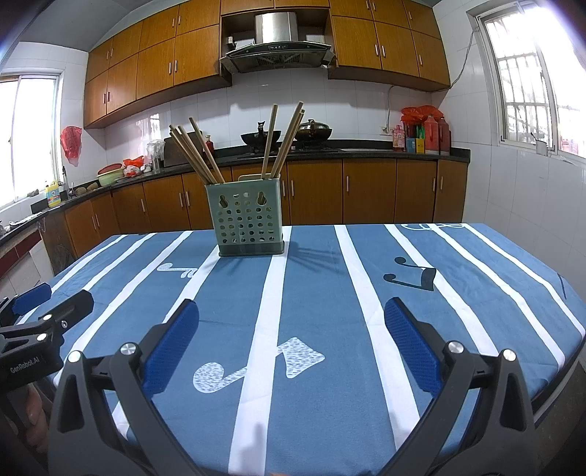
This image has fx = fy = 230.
### What's the distance from my viewpoint to the spot at pixel (394,349)?
20.5cm

### How far off is the kitchen counter at (366,152) from the spot at pixel (198,157)?
140.5cm

### distance camera the kitchen counter at (366,152)
146.1cm

### What is the distance between the camera and the spot at pixel (463,182)?
150.0cm

### Report the depth difference of the spot at pixel (274,275) with respect to the spot at pixel (224,328).
11.0cm

### Which is farther away in this picture, the spot at pixel (198,157) or the spot at pixel (316,418)?
the spot at pixel (198,157)

